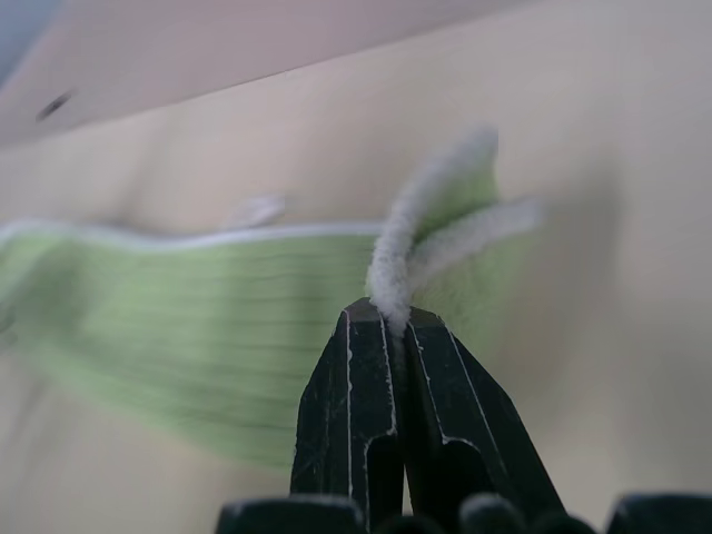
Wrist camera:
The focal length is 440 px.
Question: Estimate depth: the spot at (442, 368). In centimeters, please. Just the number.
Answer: 6.8

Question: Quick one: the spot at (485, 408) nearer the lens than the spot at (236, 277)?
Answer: yes

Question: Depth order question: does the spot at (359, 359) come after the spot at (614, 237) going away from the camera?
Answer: no

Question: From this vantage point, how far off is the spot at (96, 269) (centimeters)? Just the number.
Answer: 30.2

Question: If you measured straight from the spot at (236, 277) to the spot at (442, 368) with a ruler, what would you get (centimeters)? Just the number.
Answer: 18.4

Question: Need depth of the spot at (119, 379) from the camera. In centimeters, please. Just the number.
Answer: 25.2

